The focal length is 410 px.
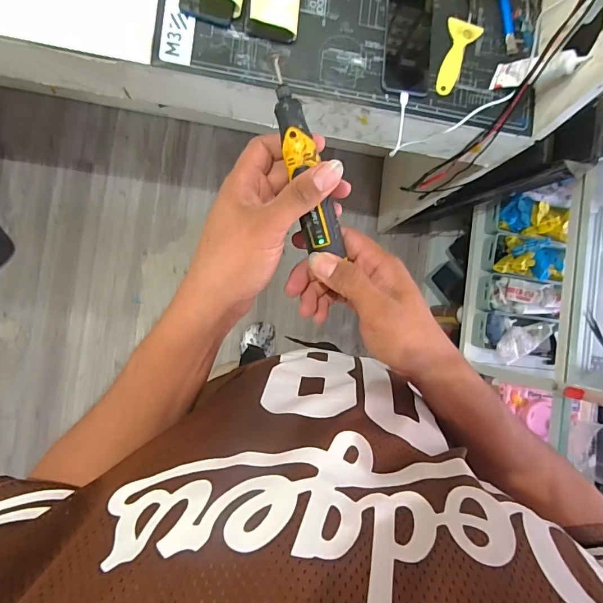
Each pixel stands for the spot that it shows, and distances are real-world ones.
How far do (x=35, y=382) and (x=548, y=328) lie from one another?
1.51 metres

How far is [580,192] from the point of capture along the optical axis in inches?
32.89

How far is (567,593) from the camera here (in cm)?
16.9

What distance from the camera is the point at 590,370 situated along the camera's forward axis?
1165 millimetres

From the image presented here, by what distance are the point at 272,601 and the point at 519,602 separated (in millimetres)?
98

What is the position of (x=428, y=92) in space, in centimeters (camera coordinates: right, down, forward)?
(19.8, -32.2, 62.4)

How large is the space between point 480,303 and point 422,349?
0.91 metres

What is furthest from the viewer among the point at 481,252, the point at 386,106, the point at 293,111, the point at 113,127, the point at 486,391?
the point at 113,127

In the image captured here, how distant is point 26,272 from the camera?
1.27 metres

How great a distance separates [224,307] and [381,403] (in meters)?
0.14

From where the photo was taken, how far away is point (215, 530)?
17.8 centimetres

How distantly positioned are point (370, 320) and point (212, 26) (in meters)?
0.53

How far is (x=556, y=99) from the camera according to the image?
0.59 metres

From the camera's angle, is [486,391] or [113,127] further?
[113,127]

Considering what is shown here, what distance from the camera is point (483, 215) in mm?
1120

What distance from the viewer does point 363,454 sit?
24.9 cm

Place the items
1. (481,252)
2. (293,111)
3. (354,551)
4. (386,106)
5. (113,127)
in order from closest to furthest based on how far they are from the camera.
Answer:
1. (354,551)
2. (293,111)
3. (386,106)
4. (481,252)
5. (113,127)

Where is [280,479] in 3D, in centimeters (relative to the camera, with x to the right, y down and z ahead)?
(-1.0, 8.9, 20.4)

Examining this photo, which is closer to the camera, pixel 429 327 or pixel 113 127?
pixel 429 327

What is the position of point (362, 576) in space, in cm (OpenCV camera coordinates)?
(2.5, 11.1, 16.4)

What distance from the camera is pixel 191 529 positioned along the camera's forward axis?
0.589 ft

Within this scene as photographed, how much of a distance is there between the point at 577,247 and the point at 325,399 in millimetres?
804

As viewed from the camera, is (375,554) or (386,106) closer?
(375,554)
